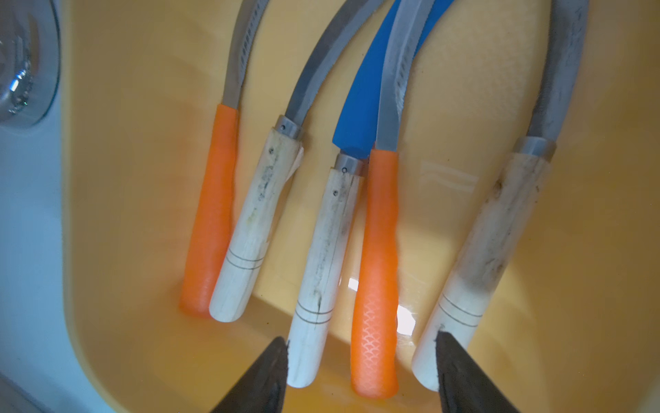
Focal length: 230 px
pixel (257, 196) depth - 5.5 in.
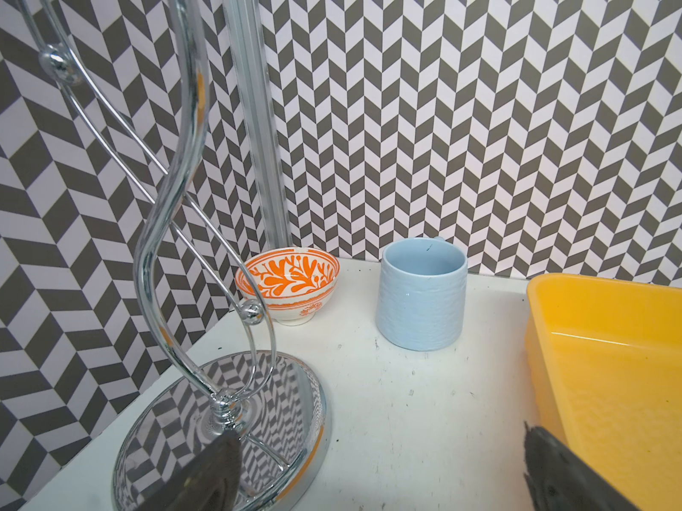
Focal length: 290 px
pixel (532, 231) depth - 17.0 in.
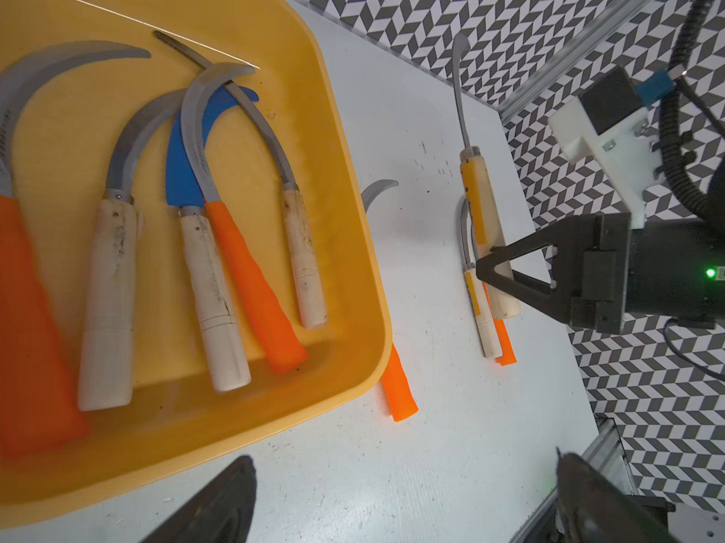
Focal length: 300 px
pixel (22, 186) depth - 8.4 in.
